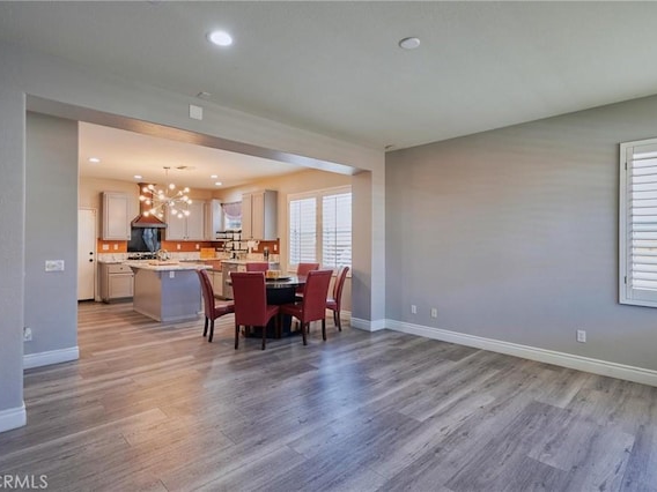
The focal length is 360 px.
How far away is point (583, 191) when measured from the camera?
3841 millimetres

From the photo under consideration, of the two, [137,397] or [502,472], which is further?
[137,397]

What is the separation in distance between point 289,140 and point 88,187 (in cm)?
625

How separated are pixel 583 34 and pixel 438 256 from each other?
3112 mm

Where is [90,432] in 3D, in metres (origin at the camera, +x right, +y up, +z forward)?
(-1.72, -1.35, 2.64)

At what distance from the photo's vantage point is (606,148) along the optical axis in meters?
3.70

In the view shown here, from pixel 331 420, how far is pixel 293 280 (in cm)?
278

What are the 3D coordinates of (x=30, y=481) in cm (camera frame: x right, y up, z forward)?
(-171, -135, 210)

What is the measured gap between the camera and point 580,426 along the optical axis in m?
2.70

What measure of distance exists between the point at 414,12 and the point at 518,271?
329cm

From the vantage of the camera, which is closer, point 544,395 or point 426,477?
point 426,477

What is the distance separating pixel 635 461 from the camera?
228 centimetres

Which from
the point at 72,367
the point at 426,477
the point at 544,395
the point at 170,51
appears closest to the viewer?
the point at 426,477

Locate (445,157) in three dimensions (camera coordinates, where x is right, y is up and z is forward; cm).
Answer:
(166, 125, 503)

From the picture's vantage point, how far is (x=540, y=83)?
325cm

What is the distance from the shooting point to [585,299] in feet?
12.6

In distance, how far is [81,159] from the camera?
6.51 metres

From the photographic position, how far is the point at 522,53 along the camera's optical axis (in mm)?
2734

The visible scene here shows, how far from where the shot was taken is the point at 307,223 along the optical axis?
7489 mm

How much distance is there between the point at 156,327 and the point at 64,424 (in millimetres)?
3172

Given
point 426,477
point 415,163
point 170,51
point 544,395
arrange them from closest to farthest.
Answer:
point 426,477, point 170,51, point 544,395, point 415,163

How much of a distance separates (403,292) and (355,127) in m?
2.59

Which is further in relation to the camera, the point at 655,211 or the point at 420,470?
the point at 655,211
